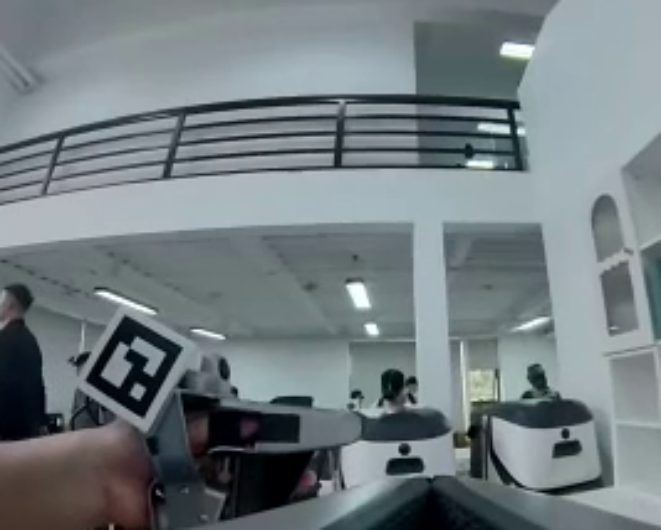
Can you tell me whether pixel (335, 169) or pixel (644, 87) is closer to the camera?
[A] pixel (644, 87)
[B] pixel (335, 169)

A

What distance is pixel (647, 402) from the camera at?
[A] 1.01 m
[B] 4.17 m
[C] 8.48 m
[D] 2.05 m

A

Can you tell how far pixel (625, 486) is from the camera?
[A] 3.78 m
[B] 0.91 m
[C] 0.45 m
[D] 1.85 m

B

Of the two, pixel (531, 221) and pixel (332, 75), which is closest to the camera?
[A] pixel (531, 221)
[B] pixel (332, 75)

A

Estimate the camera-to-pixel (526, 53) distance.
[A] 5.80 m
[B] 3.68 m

B

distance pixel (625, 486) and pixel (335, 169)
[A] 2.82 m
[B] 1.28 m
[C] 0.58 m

A

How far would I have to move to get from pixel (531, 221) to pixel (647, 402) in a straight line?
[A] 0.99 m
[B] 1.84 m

B

